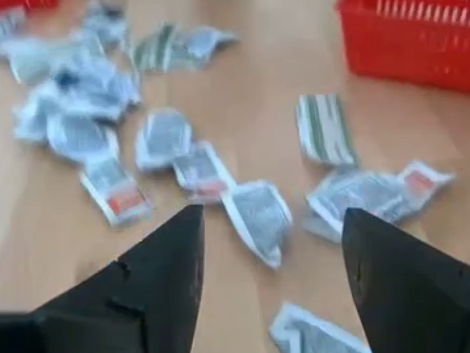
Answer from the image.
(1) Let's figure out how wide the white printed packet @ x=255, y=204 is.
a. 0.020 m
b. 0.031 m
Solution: b
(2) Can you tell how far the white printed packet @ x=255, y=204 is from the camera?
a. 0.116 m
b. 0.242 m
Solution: b
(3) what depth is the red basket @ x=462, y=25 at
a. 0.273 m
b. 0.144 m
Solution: a
